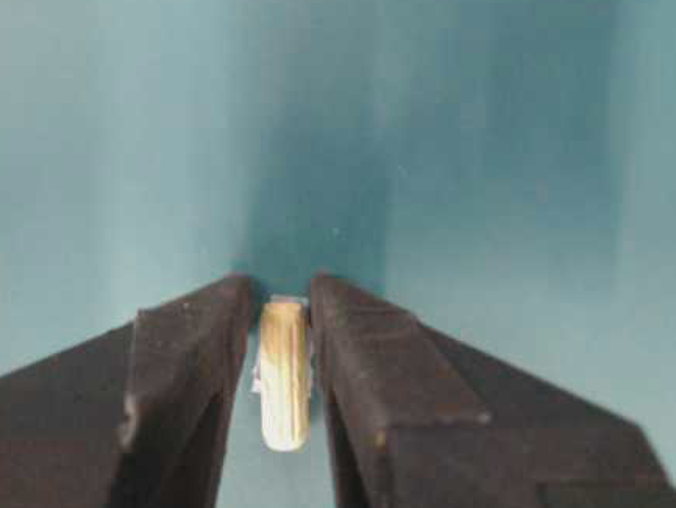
Please give distance of the rod at (283, 372) from pixel (292, 416).
0.3 in.
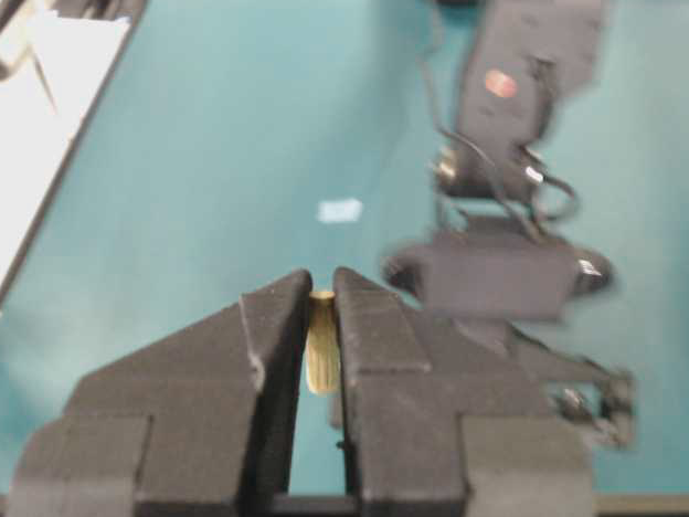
Please give distance of the rod at (320, 349) from pixel (435, 481).
2.7 in.
